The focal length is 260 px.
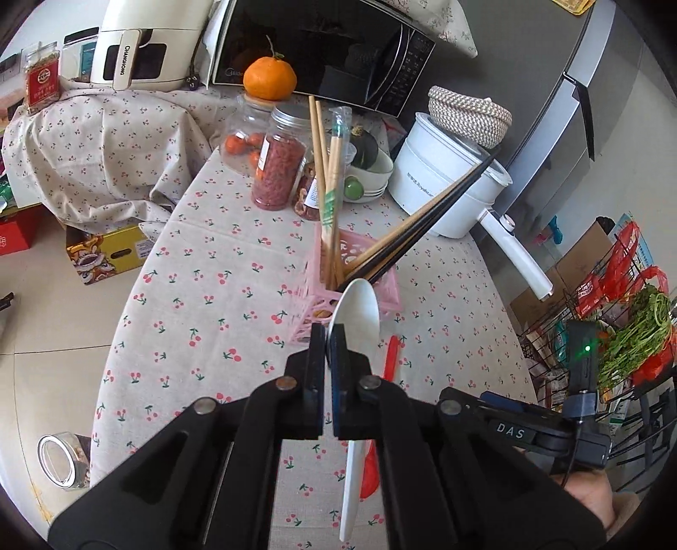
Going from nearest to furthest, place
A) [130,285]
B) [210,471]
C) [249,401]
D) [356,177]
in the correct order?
[210,471] < [249,401] < [356,177] < [130,285]

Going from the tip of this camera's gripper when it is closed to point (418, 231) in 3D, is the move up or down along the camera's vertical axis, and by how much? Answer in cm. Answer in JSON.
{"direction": "up", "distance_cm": 6.4}

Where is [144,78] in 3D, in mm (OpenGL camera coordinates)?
(-342, 353, -299)

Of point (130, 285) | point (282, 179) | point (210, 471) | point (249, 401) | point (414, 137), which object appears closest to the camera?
point (210, 471)

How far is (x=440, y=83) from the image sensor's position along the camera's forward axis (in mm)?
590

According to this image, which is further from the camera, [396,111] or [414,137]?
[396,111]

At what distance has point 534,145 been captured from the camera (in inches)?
16.51

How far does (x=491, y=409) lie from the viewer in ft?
0.460

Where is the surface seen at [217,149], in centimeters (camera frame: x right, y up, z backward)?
(-20.7, 22.0, -42.8)

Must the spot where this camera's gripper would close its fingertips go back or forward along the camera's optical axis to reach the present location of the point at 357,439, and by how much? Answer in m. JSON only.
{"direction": "back", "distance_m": 0.062}

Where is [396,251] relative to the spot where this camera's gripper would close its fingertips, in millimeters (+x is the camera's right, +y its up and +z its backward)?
(59, 48, -87)

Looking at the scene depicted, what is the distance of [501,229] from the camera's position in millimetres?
400

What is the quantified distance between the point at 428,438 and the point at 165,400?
0.690 ft

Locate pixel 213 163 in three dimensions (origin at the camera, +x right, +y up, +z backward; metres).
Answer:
(-0.193, 0.176, -0.390)

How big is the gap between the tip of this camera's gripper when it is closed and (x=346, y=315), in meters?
0.021

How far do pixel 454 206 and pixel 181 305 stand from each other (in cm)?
44.1

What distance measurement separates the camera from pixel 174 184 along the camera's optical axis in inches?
17.68

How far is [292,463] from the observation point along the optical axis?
174 millimetres

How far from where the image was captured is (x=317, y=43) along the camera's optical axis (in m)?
0.356

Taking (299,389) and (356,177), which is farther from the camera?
(356,177)

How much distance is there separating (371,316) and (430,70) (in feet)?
2.753

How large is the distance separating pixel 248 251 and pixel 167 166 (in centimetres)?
30.7

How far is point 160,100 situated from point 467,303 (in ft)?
2.166

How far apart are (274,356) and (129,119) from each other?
470 millimetres

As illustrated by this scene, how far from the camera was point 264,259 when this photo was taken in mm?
305

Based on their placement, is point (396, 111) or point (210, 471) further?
point (396, 111)

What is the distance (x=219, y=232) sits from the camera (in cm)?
30.6
